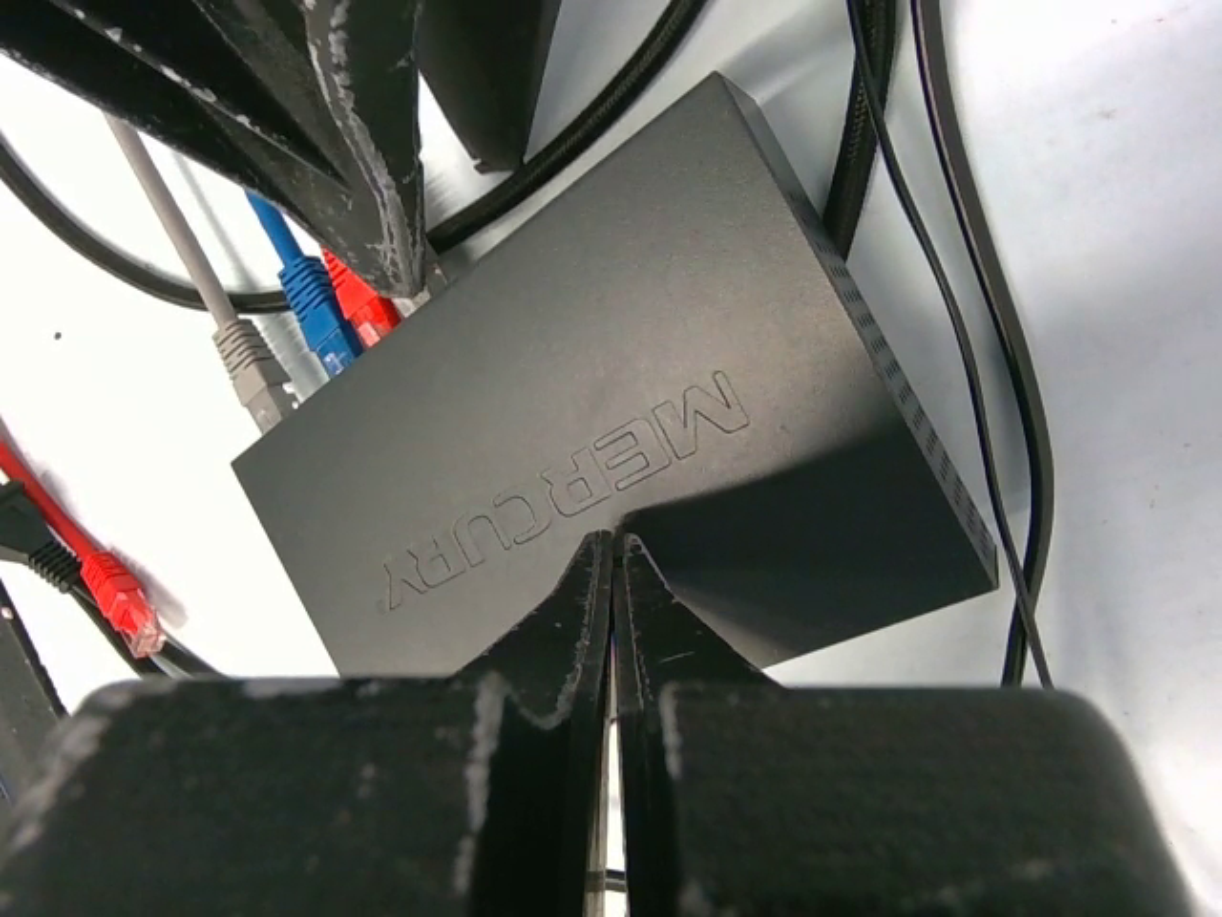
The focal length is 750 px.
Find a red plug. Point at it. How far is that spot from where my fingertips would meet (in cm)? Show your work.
Where the fingertips would meet: pixel (613, 545), depth ≈ 14.9 cm
Red plug: pixel (111, 583), depth ≈ 27.6 cm
Forward = object depth - fingertip depth = 27.6 - 14.9 = 12.7 cm
Right of the fingertips ≈ -18.9 cm
Down from the fingertips ≈ 2.9 cm
Total distance = √(forward² + right² + down²) = √(12.7² + (-18.9)² + 2.9²) = 23.0 cm
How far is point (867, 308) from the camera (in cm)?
14.8
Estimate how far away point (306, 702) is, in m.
0.03
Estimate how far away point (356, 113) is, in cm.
11.4
